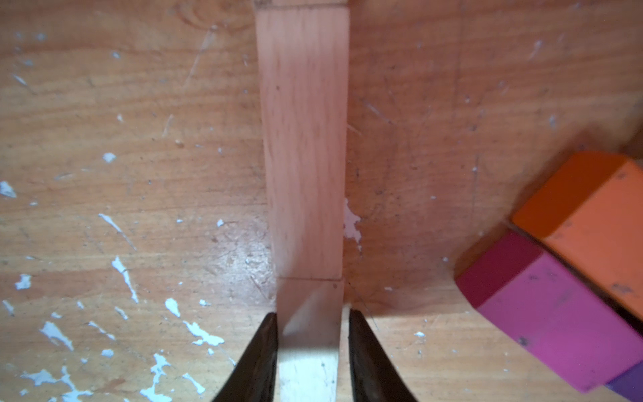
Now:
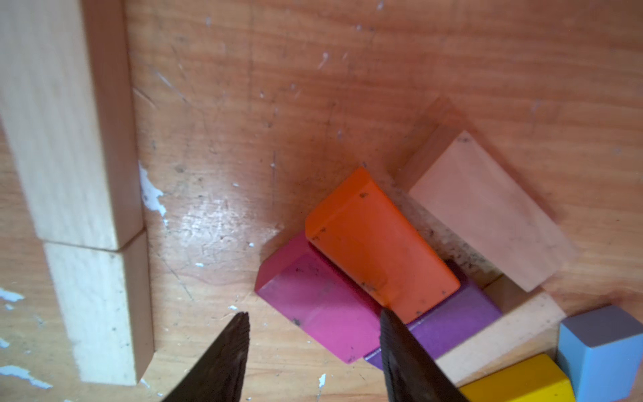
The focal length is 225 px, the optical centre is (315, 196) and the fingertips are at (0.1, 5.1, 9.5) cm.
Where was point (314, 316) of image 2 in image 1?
[545, 333]
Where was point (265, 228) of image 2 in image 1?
[461, 239]
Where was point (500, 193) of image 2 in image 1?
out of view
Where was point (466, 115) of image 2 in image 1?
out of view
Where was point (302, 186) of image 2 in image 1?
[506, 185]
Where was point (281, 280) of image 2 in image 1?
[509, 292]
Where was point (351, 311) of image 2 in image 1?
[595, 324]
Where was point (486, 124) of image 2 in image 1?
out of view
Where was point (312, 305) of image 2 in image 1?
[545, 319]
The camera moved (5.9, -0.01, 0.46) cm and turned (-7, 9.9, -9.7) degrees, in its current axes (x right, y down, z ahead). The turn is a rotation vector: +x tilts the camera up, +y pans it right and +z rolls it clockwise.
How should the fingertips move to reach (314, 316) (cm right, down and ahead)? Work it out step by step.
In image 1: (545, 333)
Lens distortion: small
With the camera's turn undone = (545, 333) rotated by (7, -9.9, 9.7) degrees = (448, 310)
Shift in x = 448 - 314 = 134 px
Pixels from centre = 448 - 315 = 133 px
Depth = (focal length * move right - pixels from centre * move ahead) / shift = (225 * 5.9 - 133 * 0.46) / 134 = (1327.5 - 61.18) / 134 = 1266.32 / 134 = 9.5 cm
Right of the camera ~ -0.1 cm
Down from the camera ~ 4.7 cm
Offset = (right, down, depth) - fingertips = (-0.1, 4.7, 9.5) - (0.1, 5.1, 9.5) = (-0.2, -0.4, 0.0) cm
Is that point where the fingertips would close? yes
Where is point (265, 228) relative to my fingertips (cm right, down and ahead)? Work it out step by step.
In image 1: (461, 239)
Lens distortion: small
With the camera's turn undone = (461, 239) rotated by (7, -9.9, 9.7) degrees = (403, 227)
Shift in x = 403 - 265 = 138 px
Pixels from centre = 403 - 315 = 88 px
Depth = (focal length * move right - pixels from centre * move ahead) / shift = (225 * 5.9 - 88 * 0.46) / 138 = (1327.5 - 40.48) / 138 = 1287.02 / 138 = 9.3 cm
Right of the camera = (x - centre x) * depth / focal length = (265 - 315) * 9.3 / 225 = -2.1 cm
Down from the camera = (y - centre y) * depth / focal length = (228 - 196) * 9.3 / 225 = 1.3 cm
Offset = (right, down, depth) - fingertips = (-2.1, 1.3, 9.3) - (0.1, 5.1, 9.5) = (-2.2, -3.8, -0.2) cm
Is that point where the fingertips would close? no
